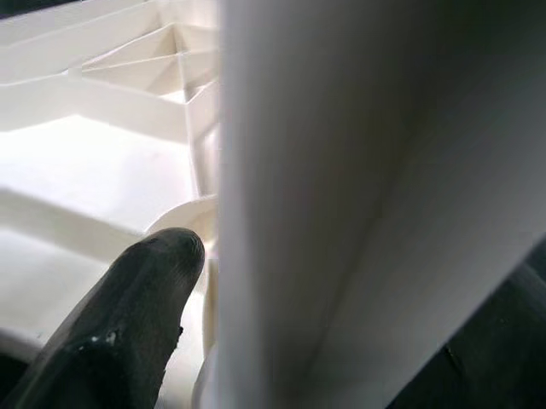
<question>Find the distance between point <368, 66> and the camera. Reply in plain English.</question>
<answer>Approximately 7.8 centimeters.</answer>
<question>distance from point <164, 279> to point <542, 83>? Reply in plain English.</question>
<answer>About 8.7 centimeters, straight-line.</answer>
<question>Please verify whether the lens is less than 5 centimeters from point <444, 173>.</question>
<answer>no</answer>
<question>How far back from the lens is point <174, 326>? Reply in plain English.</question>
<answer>Roughly 7.2 centimeters from the viewpoint.</answer>
